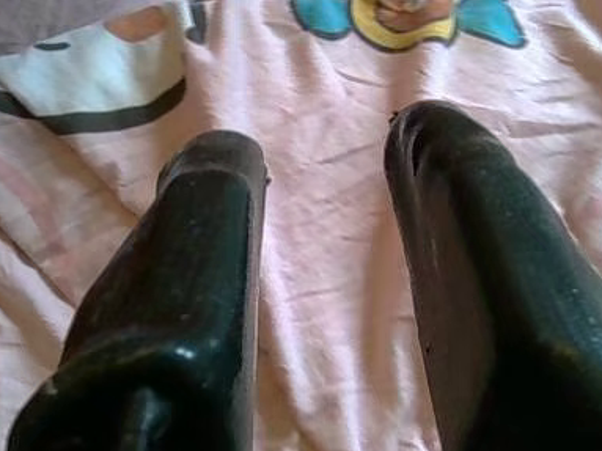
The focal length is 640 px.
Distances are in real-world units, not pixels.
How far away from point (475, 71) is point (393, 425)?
191mm

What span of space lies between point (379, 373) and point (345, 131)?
12.2cm

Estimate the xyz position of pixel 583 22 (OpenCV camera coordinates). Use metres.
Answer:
(0.165, -0.118, 0.357)

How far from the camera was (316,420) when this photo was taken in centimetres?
27.9

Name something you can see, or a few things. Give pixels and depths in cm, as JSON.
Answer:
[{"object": "pink blanket", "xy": [340, 322], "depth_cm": 29.2}]

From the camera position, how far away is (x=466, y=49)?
344mm

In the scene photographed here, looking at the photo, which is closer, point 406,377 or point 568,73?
point 406,377

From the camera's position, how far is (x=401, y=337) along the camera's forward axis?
28.9cm

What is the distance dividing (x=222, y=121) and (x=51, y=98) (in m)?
0.086

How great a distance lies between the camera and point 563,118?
33.0cm

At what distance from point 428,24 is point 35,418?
1.062ft

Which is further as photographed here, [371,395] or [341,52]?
[341,52]

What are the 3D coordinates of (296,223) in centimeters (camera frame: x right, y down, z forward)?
(-0.3, -0.1, 30.1)

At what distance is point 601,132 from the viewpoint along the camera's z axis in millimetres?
327

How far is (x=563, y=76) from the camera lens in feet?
1.119

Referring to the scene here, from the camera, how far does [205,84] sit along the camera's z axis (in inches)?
12.34

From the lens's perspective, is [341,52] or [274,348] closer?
[274,348]

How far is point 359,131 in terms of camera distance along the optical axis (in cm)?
32.1
